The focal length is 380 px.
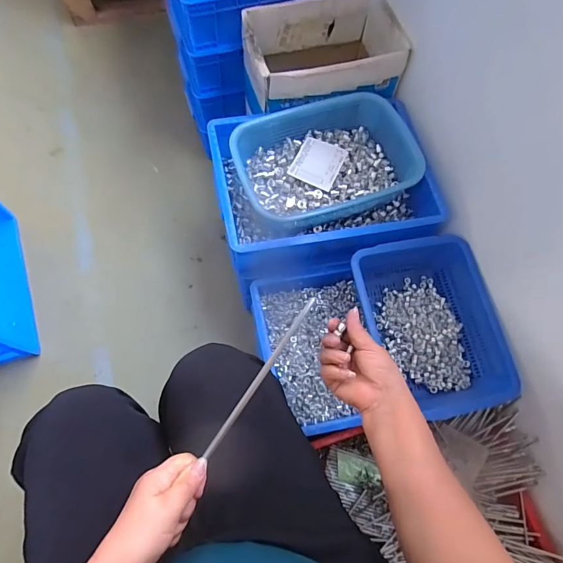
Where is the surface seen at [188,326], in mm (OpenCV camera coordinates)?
(-232, 114, 921)

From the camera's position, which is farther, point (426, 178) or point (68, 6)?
point (68, 6)

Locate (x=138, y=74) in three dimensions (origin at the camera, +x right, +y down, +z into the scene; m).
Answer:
(-0.492, -0.702, 1.335)

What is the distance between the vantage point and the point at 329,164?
77.5 cm

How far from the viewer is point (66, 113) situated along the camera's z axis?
1.177 m

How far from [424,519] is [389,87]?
2.618 ft

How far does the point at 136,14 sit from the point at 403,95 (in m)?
0.965

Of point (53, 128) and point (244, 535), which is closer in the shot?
point (244, 535)

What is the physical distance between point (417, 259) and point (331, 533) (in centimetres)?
54.4

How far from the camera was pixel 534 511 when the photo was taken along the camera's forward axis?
65.8cm

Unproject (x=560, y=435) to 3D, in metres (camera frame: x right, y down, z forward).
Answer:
(0.458, 0.256, 0.623)

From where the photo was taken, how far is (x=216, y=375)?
1.558ft

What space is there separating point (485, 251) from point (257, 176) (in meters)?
0.467

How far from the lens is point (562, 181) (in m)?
0.606

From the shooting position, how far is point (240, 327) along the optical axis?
927 millimetres

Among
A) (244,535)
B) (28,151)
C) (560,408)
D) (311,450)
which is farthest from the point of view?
(28,151)

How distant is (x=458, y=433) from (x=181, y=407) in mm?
546

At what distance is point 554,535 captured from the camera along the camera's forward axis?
2.146 ft

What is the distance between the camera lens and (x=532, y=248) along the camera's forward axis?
65.9 centimetres

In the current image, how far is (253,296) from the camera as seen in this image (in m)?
0.742

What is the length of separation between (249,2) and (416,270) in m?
0.640

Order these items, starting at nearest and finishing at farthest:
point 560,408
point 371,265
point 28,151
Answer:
point 560,408 → point 371,265 → point 28,151

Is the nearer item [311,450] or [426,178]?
[311,450]
